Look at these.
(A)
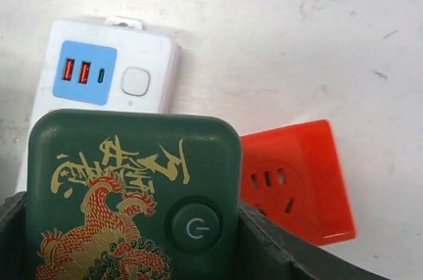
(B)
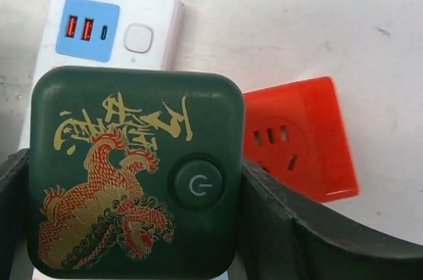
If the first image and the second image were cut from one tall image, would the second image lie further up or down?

down

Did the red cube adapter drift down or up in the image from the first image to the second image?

up

